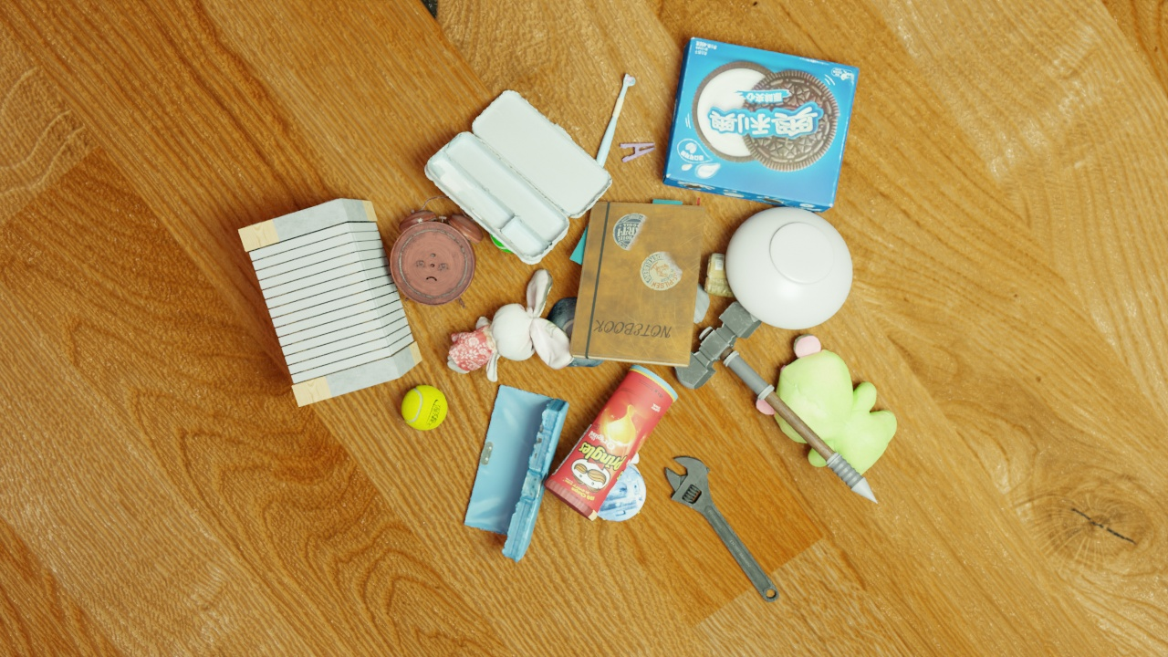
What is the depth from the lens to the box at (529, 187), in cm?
116.3
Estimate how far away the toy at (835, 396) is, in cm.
119.7
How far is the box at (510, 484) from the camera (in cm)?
122.6
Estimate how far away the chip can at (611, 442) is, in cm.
118.3
